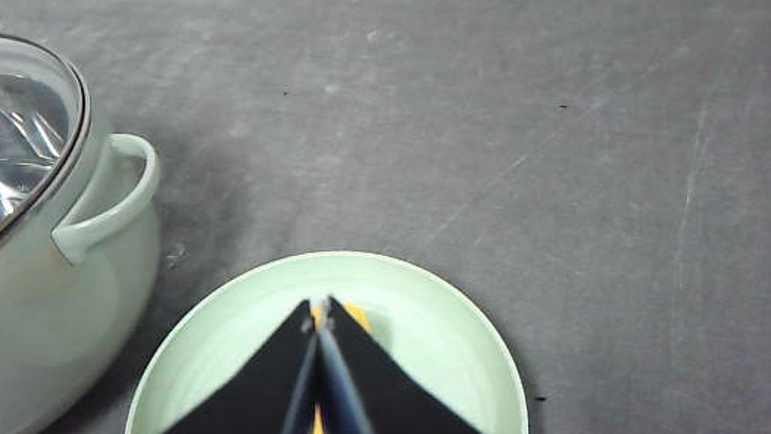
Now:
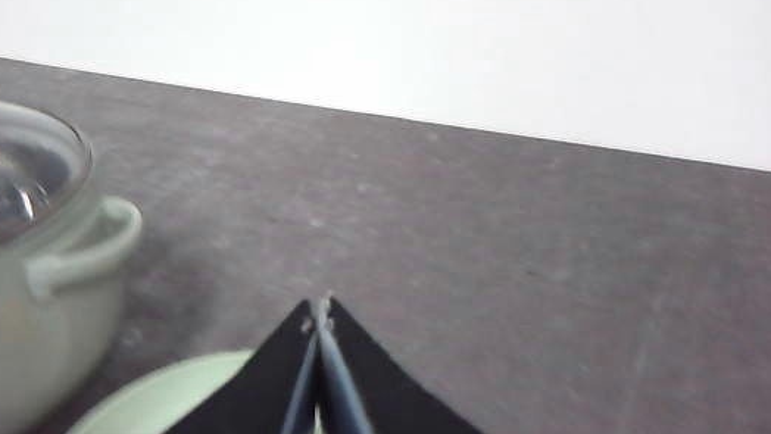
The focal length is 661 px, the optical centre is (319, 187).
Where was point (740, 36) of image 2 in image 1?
out of view
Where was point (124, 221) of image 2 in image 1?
[138, 156]
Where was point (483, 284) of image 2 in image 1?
[516, 128]
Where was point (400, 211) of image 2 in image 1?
[417, 57]
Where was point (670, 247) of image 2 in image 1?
[710, 48]
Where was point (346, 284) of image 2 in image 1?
[375, 155]
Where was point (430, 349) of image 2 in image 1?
[472, 211]
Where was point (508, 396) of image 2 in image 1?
[558, 248]
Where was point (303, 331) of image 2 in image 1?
on the gripper
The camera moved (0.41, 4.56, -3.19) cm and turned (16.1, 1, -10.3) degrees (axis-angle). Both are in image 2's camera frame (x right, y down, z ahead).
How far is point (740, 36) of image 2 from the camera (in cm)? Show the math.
Same point in image 1: out of view, so can't triangulate
Depth by eye ≈ 66.1 cm
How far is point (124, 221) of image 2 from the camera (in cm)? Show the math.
Same point in image 1: (138, 156)
Lens distortion: small
Without the rotation = (138, 156) rotated by (-16.1, -1, 10.3) degrees = (114, 310)
Disparity in y = 310 - 221 = 89 px
Pixels from centre = 310 - 187 = 123 px
Depth = (focal length · move down - pixels from centre · move ahead) / disparity = (661 · 4.56 - 123 · (-3.19)) / 89 = (3014.16 - (-392.37)) / 89 = 3406.53 / 89 = 38.3 cm
